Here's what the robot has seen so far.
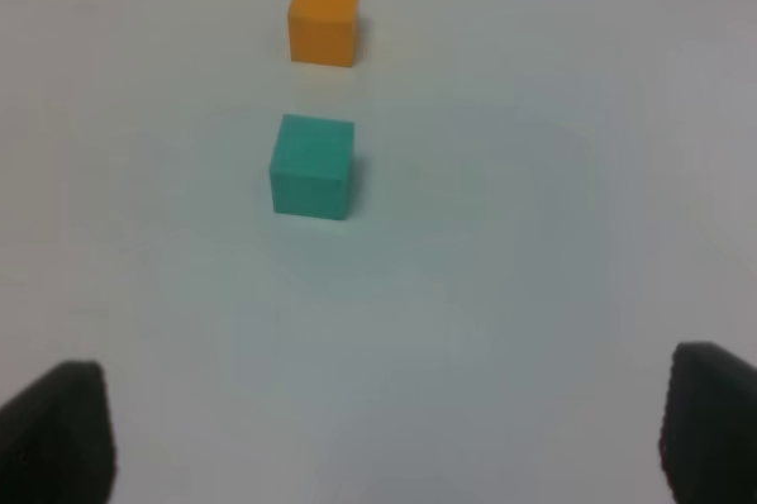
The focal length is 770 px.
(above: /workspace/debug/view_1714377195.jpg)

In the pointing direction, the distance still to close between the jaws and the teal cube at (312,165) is 28.1cm.
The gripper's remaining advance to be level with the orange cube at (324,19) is 38.7cm.
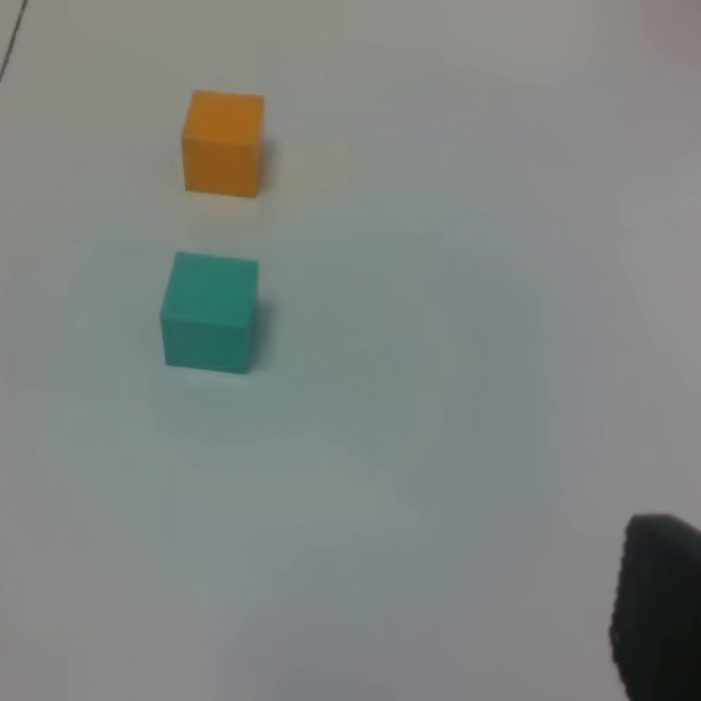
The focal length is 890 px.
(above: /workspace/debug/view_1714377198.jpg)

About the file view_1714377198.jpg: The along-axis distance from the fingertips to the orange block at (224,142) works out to 38.7cm.
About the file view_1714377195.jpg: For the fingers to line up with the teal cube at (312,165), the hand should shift 1.6cm to the left.
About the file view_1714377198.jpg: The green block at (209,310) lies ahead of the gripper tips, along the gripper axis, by 28.1cm.
